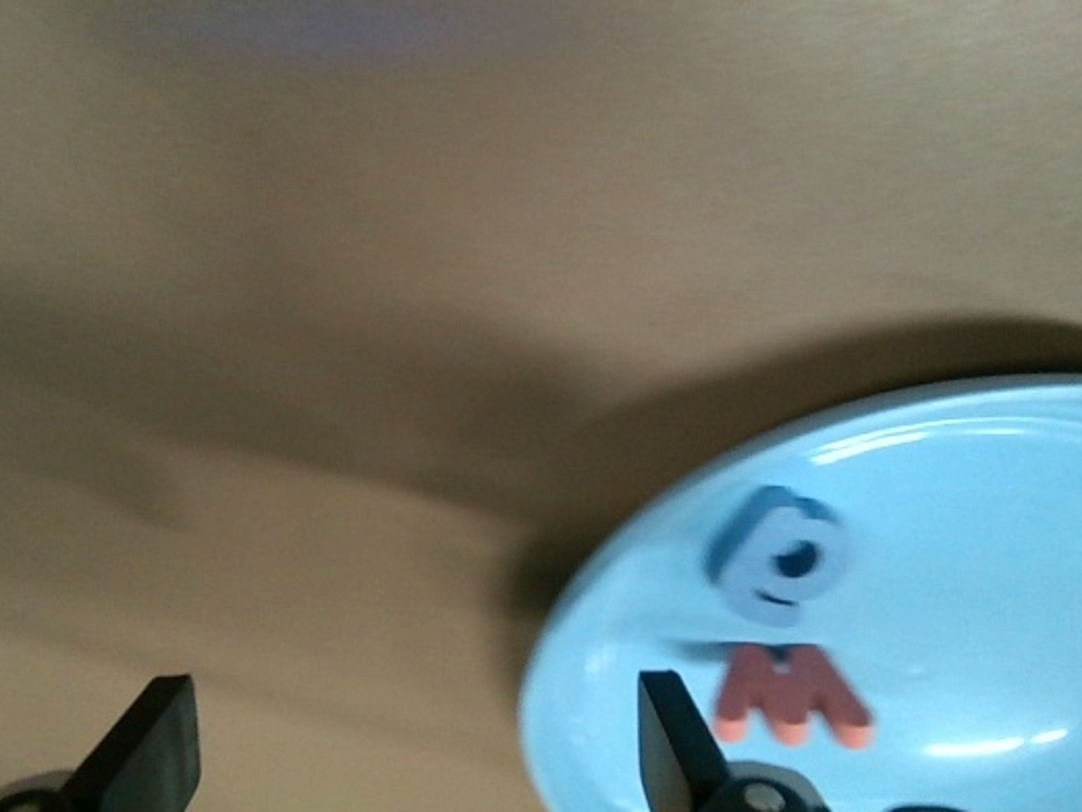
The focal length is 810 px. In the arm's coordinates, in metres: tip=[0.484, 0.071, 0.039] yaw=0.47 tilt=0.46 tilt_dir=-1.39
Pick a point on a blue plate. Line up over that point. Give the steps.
Blue plate: at (939, 528)
Going straight down, the gripper lands at: (449, 545)
Error right in the picture ≈ 0.110 m
Error up in the picture ≈ 0.019 m
Picture right, in the arm's axes = (cos(yaw), sin(yaw)) = (cos(0.47), sin(0.47)) = (0.892, 0.453)
Picture up, in the arm's axes = (-sin(yaw), cos(yaw)) = (-0.453, 0.892)
Move = error right × picture right + error up × picture up = 0.110 × (0.892, 0.453) + 0.019 × (-0.453, 0.892) = (0.090, 0.067) m
Goal = tip + move = (0.484, 0.071) + (0.090, 0.067) = (0.574, 0.138) m
Length of the move = √(0.090² + 0.067²) = 0.112 m
Lined up to begin with (within 0.02 m)? 0.112 ≥ 0.02, so no
